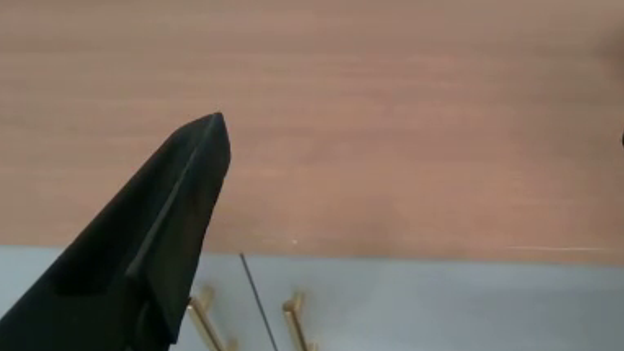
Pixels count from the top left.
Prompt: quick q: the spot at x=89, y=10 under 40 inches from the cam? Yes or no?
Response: Yes

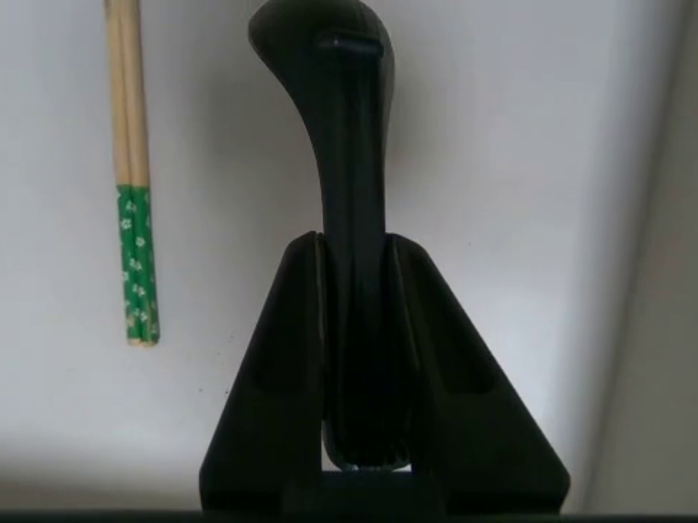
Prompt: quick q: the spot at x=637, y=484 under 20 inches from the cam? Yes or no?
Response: Yes

